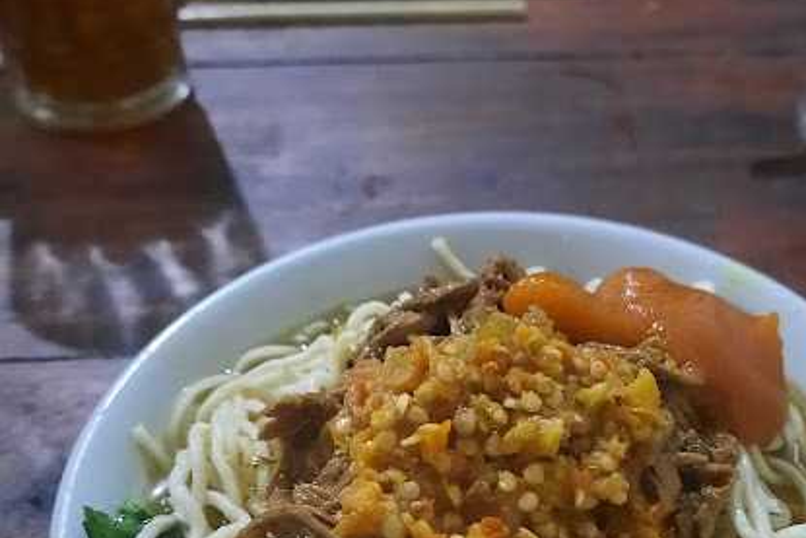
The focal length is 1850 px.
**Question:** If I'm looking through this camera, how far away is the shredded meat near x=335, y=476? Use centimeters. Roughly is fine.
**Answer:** 45 centimeters.

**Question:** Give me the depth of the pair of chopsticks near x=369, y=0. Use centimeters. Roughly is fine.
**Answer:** 70 centimeters.

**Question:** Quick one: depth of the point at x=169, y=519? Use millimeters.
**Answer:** 461 millimeters.

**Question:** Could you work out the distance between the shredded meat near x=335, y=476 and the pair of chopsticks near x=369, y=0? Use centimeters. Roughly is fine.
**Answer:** 31 centimeters.

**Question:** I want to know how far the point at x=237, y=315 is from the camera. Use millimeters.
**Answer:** 503 millimeters.

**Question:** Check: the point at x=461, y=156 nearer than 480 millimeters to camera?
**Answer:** No.

